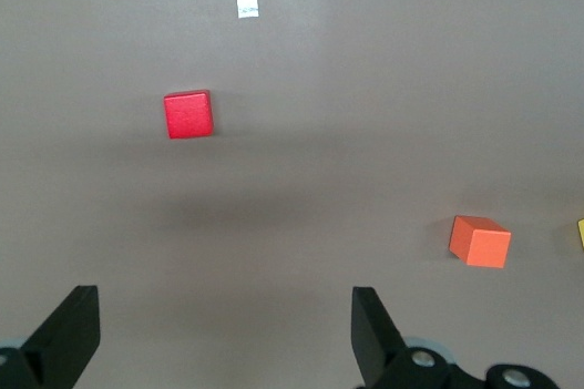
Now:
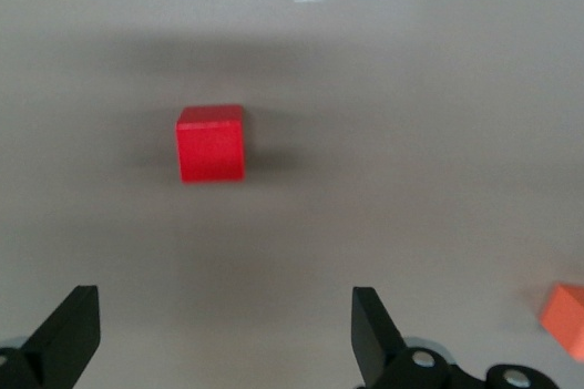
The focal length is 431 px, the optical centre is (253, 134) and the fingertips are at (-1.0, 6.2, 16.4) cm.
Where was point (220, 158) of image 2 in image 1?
[196, 119]
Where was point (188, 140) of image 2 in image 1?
[173, 106]
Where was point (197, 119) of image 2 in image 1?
[178, 95]
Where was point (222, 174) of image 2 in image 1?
[198, 131]
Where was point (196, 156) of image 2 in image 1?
[179, 118]
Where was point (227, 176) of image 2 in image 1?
[202, 133]
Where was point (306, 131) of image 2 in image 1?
[257, 105]
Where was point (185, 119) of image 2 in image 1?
[169, 96]
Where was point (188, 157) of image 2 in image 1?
[173, 119]
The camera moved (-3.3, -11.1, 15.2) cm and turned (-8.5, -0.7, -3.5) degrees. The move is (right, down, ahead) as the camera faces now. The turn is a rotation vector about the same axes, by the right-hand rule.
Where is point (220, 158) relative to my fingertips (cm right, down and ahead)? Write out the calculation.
Match in image 1: (196, 119)
Lens distortion: small
With the camera's turn undone = (196, 119) rotated by (8.5, 0.7, 3.5) degrees = (203, 51)
Disparity in y = 51 - 158 = -107 px
Pixels from centre = 51 - 134 = -83 px
Depth = (focal length * move down - pixels from centre * move ahead) / disparity = (431 * (-11.1) - (-83) * 15.2) / (-107) = (-4784.1 - (-1261.6)) / (-107) = -3522.5 / (-107) = 32.9 cm
Right of the camera = (x - centre x) * depth / focal length = (220 - 253) * 32.9 / 431 = -2.5 cm
Down from the camera = (y - centre y) * depth / focal length = (158 - 134) * 32.9 / 431 = 1.8 cm
Offset = (right, down, depth) - fingertips = (-2.5, 1.8, 32.9) - (-1.0, 6.2, 16.4) = (-1.5, -4.4, 16.5) cm
Would closing now pinch that exact spot? no
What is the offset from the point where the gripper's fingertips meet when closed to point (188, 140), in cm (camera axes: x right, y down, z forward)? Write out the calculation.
Match in image 1: (173, 106)
Lens distortion: small
With the camera's turn undone = (173, 106) rotated by (8.5, 0.7, 3.5) degrees = (181, 36)
Disparity in y = 36 - 140 = -104 px
Pixels from centre = 36 - 134 = -98 px
Depth = (focal length * move down - pixels from centre * move ahead) / disparity = (431 * (-11.1) - (-98) * 15.2) / (-104) = (-4784.1 - (-1489.6)) / (-104) = -3294.5 / (-104) = 31.7 cm
Right of the camera = (x - centre x) * depth / focal length = (188 - 253) * 31.7 / 431 = -4.8 cm
Down from the camera = (y - centre y) * depth / focal length = (140 - 134) * 31.7 / 431 = 0.4 cm
Offset = (right, down, depth) - fingertips = (-4.8, 0.4, 31.7) - (-1.0, 6.2, 16.4) = (-3.8, -5.8, 15.3) cm
Would closing now pinch that exact spot? no
